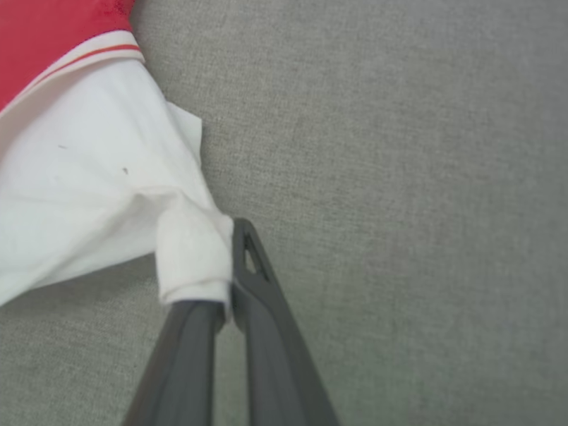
[request] What's the depth of point (540,370) in this frame?
(A) 41 cm
(B) 65 cm
(C) 25 cm
(D) 16 cm
[reply] D
[request] Roughly how far is point (559,322) from point (65,208) in the actual scene?
(A) 52 cm
(B) 14 cm
(C) 22 cm
(D) 33 cm
[reply] C
[request] How far is point (245,2) to point (46,146)?
(A) 8 cm
(B) 14 cm
[reply] B
[request] Of point (400,329) and point (65,208), which lies nearer to the camera?
(A) point (65,208)
(B) point (400,329)
[reply] A
[request] Please determine how far apart point (109,336) and point (540,370) are.
(A) 39 cm
(B) 18 cm
[reply] B
[request] distance camera point (109,336)
(A) 14 cm
(B) 26 cm
[reply] A
